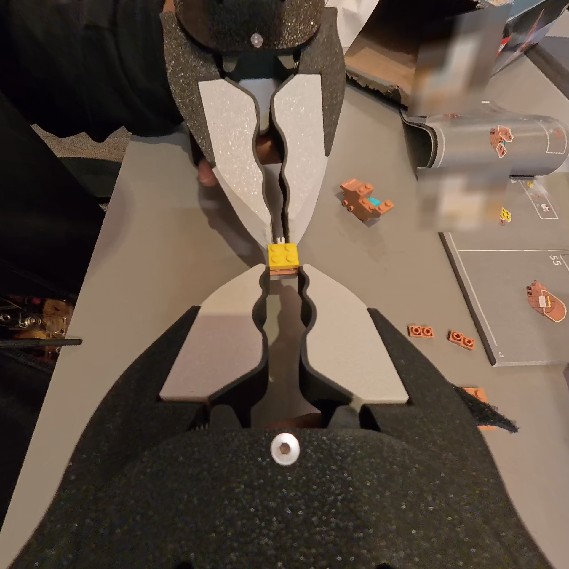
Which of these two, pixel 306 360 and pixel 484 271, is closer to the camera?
pixel 306 360

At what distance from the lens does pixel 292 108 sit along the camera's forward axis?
0.417 ft

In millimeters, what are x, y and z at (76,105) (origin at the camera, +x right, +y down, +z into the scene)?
(-195, -168, 224)

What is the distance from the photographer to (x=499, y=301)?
0.621 feet

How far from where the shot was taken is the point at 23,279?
6.41 inches

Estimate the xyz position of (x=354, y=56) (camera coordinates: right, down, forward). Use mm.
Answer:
(102, -332, 348)

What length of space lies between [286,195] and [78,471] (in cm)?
13.2

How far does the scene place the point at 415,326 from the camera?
176 millimetres

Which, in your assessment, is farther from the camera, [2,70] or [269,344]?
[2,70]

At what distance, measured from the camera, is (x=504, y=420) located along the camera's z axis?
99 millimetres

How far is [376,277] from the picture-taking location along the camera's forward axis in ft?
0.643

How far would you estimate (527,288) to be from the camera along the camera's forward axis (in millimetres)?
196

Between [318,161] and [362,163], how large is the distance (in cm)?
15.0

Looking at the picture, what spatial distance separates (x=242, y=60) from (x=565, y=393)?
0.291 metres

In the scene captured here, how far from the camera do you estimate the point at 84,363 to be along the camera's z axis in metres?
0.156

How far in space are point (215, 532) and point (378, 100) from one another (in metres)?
0.407

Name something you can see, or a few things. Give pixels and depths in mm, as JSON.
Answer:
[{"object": "white pin", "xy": [280, 239], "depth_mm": 137}, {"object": "thin brown plate", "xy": [283, 273], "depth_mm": 136}]

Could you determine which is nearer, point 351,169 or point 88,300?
point 88,300
